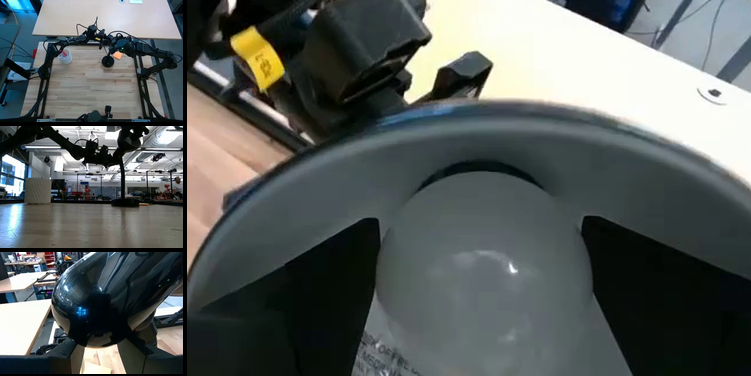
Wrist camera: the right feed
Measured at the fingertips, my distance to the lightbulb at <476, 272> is 1.9 cm.
